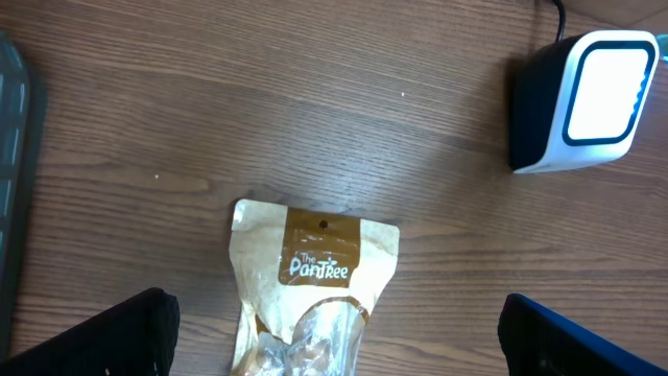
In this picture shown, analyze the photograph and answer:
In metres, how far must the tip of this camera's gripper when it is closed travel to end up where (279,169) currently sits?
0.230

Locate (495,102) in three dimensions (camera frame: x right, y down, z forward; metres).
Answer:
(0.167, -0.089, 0.351)

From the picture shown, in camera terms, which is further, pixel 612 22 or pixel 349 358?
pixel 612 22

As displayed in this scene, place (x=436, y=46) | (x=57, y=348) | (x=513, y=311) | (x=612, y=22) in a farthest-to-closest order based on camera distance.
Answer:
(x=612, y=22), (x=436, y=46), (x=513, y=311), (x=57, y=348)

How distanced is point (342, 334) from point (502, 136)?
25.5 centimetres

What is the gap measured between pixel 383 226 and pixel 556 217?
201mm

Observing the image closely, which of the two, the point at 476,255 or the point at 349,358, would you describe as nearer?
the point at 349,358

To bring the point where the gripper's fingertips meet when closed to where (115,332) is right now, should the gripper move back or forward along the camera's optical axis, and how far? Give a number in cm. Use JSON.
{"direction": "back", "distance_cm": 2.3}

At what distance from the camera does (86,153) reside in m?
0.284

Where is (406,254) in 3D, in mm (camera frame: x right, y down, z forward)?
(71, 65, 338)

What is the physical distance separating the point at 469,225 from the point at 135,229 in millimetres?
317

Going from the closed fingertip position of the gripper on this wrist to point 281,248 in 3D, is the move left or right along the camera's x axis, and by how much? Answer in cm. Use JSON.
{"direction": "left", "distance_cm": 4.4}

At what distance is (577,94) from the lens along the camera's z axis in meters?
0.278

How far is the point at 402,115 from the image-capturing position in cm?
33.3

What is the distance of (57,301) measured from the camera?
28.3 centimetres

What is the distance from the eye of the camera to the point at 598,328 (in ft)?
1.254

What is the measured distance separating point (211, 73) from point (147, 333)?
0.264 m

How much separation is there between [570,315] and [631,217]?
0.135 metres

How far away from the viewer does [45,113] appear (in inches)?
10.95

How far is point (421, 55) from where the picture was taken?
1.099 feet

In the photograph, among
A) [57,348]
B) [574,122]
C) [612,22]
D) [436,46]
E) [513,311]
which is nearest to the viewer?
[57,348]

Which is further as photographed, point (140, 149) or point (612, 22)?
point (612, 22)

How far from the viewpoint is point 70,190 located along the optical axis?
0.927ft

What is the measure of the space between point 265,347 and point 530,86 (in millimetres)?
339

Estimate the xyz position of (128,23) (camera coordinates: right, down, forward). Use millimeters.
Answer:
(-176, -141, 287)

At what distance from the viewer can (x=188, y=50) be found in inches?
11.67

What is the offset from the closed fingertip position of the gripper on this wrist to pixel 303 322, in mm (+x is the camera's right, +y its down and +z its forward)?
(-26, 79, 191)
